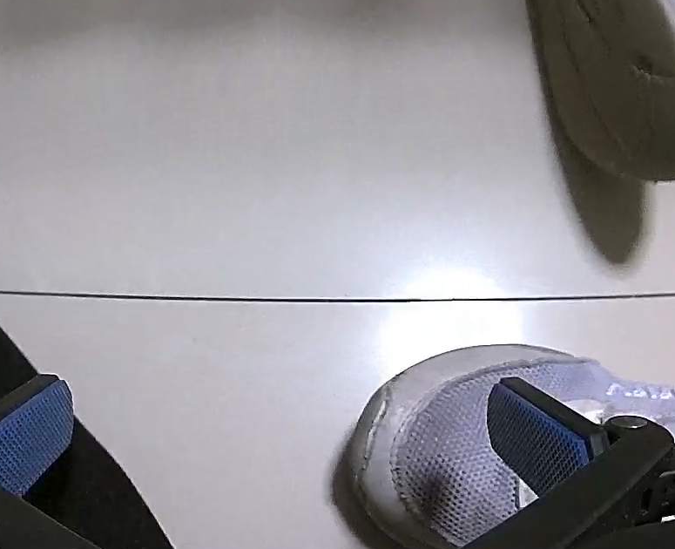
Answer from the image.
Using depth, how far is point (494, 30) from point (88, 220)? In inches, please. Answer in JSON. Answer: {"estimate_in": 9.0}
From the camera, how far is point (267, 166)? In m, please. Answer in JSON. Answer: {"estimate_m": 0.292}
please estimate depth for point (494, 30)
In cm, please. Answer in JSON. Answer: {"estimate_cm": 32.7}
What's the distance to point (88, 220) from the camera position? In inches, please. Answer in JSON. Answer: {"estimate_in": 11.0}
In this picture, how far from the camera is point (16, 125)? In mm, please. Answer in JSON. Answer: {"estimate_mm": 299}
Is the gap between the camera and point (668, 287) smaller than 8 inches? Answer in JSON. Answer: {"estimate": false}
